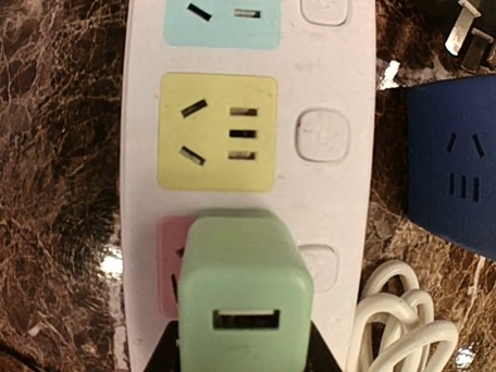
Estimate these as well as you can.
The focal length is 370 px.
Query: At a constant speed, which of the mint green plug at (246, 281) or the long white plastic power strip at (299, 31) would the camera reach sooner if heading straight for it?
Result: the mint green plug
Query: If they were matching objects, which would take up more pixels in this wrist-camera shot, the long white plastic power strip at (299, 31) or the mint green plug at (246, 281)?
Result: the mint green plug
Query: In image coordinates where y increases downward, which object has the smaller y value: the mint green plug at (246, 281) or the long white plastic power strip at (299, 31)?
Result: the long white plastic power strip
